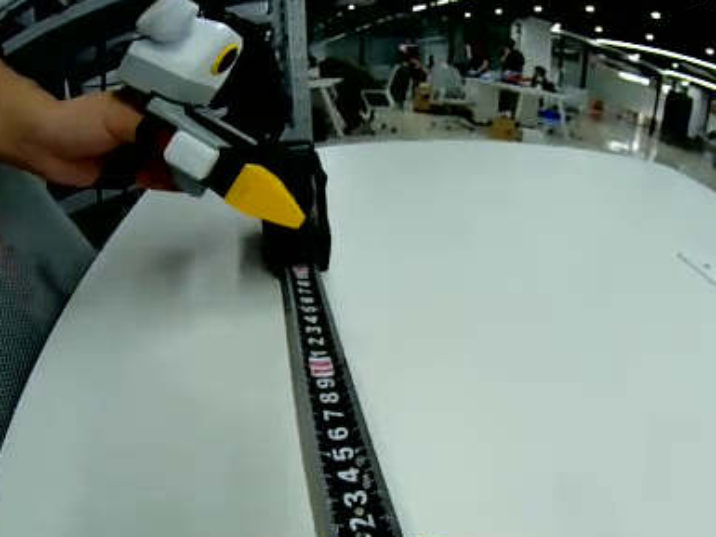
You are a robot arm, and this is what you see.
1. I'd like to know the distance between the spot at pixel 480,223 and the spot at pixel 553,285. (Unit: m) A rough figure will do. Just the number.
0.11
2. From where this photo was taken, how far away is the spot at pixel 486,506, in m? A rough figure will do. Just the number.
0.12
3. How much distance separates the camera from the spot at pixel 153,487, in m? A rough figure will do. Just the number.
0.13
4. Find the distance between the spot at pixel 134,231 and the camera. (Unit: m) A rough figure will do. Just the number.
0.41
5. Looking from the camera, how much further away is the spot at pixel 480,223 than the spot at pixel 410,452, in m? A rough figure will do. Just the number.
0.19
6. What is the depth value of the spot at pixel 553,285, in m? A rough figure will do. Just the number.
0.25
7. Could you work out the distance between the spot at pixel 134,231 and the spot at pixel 410,452, in m? A rough figure will do. Just the number.
0.40
